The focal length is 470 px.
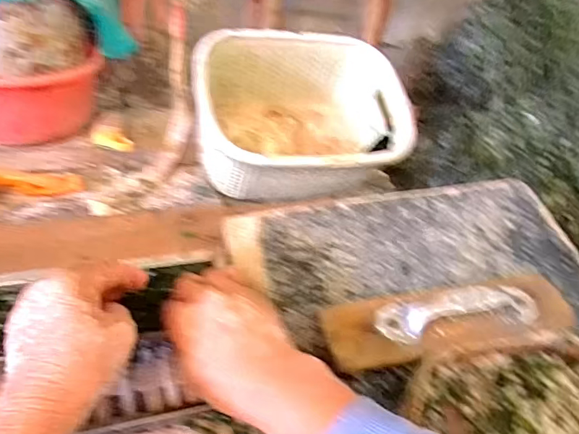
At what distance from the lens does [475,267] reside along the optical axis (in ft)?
1.450

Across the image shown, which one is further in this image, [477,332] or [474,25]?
[474,25]

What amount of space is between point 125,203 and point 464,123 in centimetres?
49.1

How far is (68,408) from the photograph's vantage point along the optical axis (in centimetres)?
24.2

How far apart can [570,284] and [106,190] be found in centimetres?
49.8

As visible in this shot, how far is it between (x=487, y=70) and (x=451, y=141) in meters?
0.113

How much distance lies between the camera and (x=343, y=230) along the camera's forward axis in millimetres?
438

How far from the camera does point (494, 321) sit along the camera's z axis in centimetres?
38.2

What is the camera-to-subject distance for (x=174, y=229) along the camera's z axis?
0.456 metres

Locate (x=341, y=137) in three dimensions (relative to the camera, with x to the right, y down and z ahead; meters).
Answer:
(0.074, -0.113, 0.664)

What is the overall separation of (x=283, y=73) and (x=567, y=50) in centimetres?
42.1

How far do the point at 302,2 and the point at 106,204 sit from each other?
43.9 cm

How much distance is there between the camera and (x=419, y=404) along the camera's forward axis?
0.327 metres

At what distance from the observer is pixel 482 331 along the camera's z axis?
37.5cm

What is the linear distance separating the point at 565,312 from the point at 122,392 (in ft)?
1.218

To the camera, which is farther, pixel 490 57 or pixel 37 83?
pixel 490 57

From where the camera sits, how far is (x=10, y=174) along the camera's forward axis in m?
0.519

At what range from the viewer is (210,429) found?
0.350 metres

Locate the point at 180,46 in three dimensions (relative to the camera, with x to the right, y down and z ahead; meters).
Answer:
(-0.134, -0.212, 0.578)

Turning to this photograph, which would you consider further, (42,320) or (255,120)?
(255,120)

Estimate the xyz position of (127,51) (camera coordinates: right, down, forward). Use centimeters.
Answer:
(-20.1, -20.6, 57.9)

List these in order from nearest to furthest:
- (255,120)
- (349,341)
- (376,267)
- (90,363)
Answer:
(90,363), (349,341), (376,267), (255,120)

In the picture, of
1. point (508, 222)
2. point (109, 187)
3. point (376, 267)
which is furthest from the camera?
point (109, 187)
